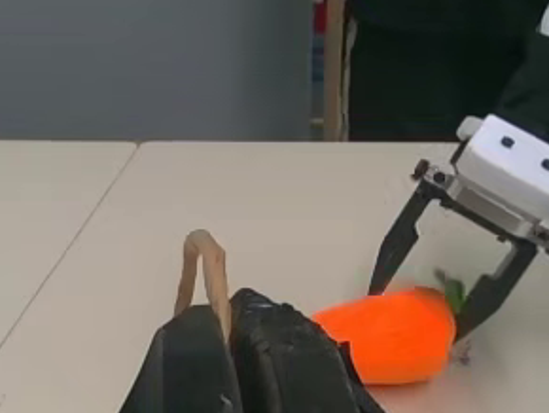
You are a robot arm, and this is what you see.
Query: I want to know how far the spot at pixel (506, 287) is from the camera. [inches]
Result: approximately 15.4 in
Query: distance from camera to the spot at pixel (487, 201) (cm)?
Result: approximately 37.4 cm
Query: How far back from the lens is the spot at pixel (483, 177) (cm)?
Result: approximately 36.6 cm
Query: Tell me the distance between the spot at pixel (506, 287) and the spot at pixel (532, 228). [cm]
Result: approximately 3.5 cm
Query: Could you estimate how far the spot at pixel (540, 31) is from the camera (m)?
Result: approximately 0.411 m
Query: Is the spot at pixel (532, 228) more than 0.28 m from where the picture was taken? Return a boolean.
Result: true
